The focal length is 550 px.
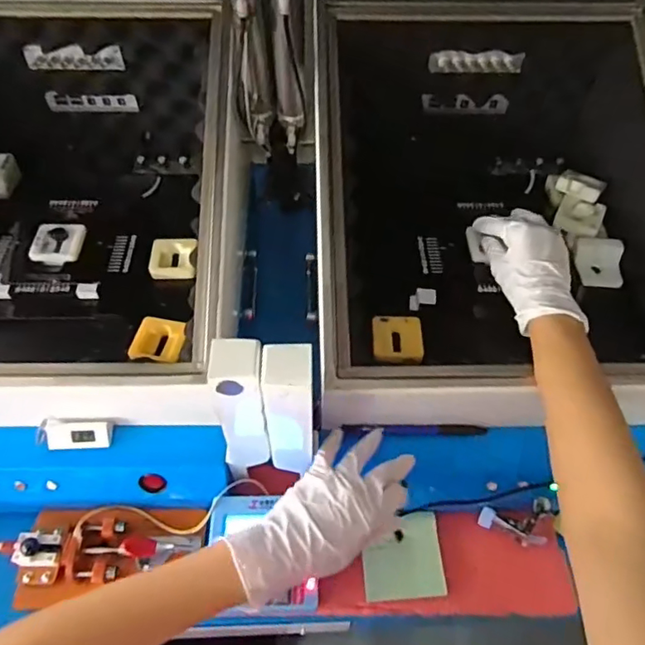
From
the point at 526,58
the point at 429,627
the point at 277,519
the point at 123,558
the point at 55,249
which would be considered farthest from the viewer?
the point at 429,627

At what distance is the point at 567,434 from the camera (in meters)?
0.415

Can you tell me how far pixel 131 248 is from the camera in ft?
2.025

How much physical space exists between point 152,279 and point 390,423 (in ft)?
0.983

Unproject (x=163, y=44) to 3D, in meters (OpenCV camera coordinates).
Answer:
(-0.183, -0.321, 0.638)

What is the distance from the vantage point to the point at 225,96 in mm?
585

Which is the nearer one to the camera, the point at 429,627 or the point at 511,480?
the point at 511,480

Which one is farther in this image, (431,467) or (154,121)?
(154,121)

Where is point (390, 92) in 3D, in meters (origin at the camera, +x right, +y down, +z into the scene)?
(0.085, -0.288, 0.691)

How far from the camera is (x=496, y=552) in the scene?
21.70 inches

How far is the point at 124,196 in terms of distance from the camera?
675 millimetres

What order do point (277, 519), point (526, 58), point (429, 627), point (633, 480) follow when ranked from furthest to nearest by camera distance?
point (429, 627) > point (526, 58) > point (277, 519) > point (633, 480)

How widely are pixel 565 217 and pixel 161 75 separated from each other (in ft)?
1.659

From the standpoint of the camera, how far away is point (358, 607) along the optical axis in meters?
0.518

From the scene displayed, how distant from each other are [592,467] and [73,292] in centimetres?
50.3

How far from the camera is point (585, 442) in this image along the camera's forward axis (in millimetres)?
399

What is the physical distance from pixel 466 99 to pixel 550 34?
11.5 centimetres

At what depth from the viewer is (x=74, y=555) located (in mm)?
513

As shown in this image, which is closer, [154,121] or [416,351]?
[416,351]

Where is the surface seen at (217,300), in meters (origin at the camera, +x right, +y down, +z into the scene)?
(-0.099, -0.021, 0.519)

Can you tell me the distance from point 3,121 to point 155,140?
0.181 m

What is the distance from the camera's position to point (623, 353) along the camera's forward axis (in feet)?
2.007

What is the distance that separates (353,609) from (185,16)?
64.7 cm
